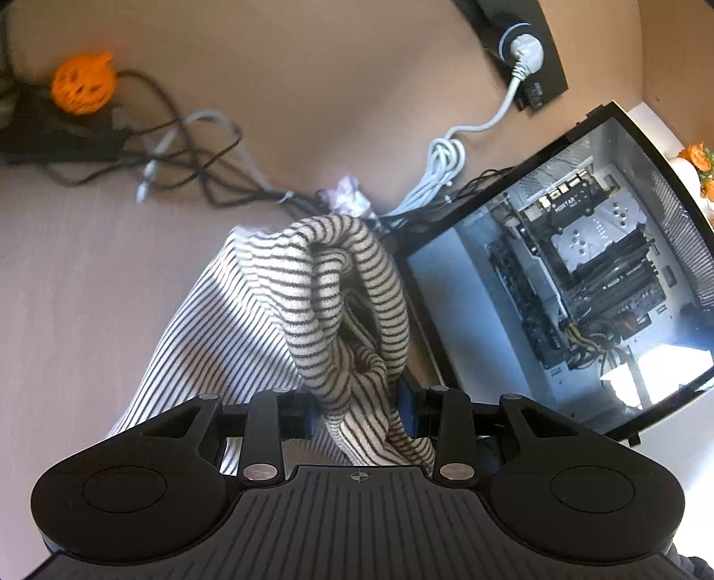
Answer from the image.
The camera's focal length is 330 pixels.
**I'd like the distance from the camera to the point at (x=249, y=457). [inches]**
2.6 inches

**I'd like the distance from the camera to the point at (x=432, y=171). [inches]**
16.6 inches

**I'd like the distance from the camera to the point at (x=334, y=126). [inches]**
13.0 inches

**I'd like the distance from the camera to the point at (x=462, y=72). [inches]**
11.8 inches

